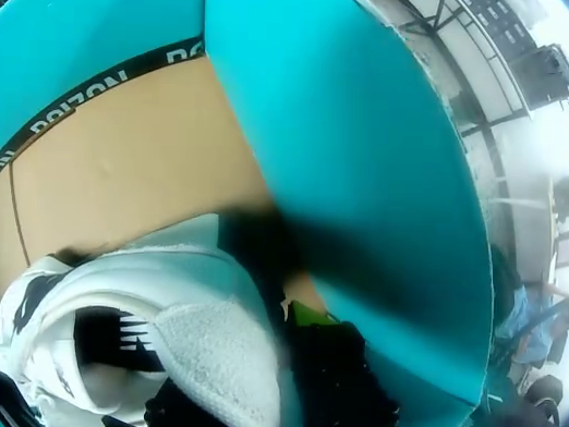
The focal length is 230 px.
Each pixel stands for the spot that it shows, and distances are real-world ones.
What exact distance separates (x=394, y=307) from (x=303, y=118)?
0.09m

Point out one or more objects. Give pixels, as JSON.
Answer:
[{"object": "white shoe", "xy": [152, 336]}]

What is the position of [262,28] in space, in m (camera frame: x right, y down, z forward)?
(-0.009, -0.084, 0.080)

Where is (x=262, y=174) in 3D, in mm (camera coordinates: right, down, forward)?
(-18, -30, 179)

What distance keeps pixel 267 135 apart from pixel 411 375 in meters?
0.17

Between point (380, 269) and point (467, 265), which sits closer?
point (467, 265)

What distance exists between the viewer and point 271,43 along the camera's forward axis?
0.264 feet

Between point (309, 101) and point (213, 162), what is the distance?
0.11 m

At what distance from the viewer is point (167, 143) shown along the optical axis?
161 mm

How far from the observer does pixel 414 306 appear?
0.242 feet

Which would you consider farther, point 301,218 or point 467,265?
point 301,218

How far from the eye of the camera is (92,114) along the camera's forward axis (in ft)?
0.46

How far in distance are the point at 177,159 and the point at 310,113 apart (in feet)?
0.40

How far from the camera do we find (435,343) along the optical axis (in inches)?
2.62

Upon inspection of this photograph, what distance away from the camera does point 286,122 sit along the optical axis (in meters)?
0.11

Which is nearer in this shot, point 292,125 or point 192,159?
point 292,125

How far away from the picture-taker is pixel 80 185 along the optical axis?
136 mm

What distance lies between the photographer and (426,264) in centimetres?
6.2
